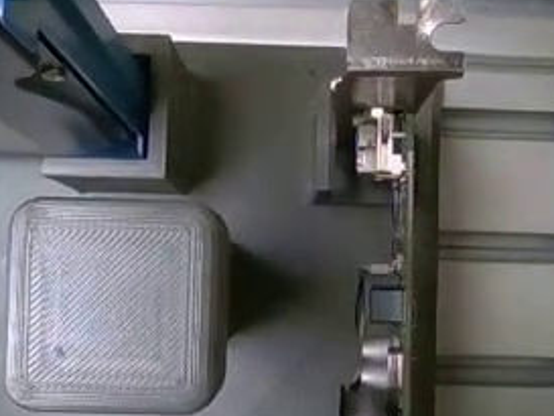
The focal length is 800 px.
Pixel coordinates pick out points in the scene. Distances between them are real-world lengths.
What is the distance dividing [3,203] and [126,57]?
0.082m

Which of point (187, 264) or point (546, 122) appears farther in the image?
point (546, 122)

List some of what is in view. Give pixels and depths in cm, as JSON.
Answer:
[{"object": "gpu", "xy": [384, 368], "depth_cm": 17.4}]

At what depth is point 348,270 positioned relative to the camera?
246 millimetres

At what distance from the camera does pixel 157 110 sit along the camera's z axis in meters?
0.210

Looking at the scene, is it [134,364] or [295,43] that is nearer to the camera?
[134,364]

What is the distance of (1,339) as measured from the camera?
0.243 meters

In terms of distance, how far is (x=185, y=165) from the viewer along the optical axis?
0.774ft

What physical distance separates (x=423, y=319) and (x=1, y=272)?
0.129 meters

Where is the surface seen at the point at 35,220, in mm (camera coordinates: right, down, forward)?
(-32, 2, 107)

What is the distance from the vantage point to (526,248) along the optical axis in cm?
25.2

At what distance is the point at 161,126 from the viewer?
21.0 cm

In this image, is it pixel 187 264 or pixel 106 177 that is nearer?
pixel 187 264

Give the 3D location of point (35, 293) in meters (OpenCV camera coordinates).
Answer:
(-0.031, 0.011, 0.106)

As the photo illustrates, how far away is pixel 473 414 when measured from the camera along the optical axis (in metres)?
0.247

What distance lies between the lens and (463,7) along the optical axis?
260 millimetres

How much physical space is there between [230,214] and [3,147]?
0.068m

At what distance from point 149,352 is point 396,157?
0.278 feet
